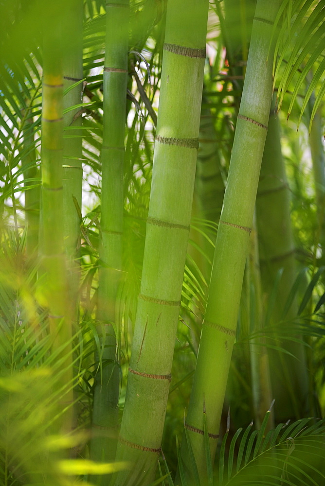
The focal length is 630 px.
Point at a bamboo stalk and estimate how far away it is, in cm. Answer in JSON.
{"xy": [53, 205], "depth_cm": 112.2}
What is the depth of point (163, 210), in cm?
127.2
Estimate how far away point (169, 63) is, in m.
1.232
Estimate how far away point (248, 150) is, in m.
1.319
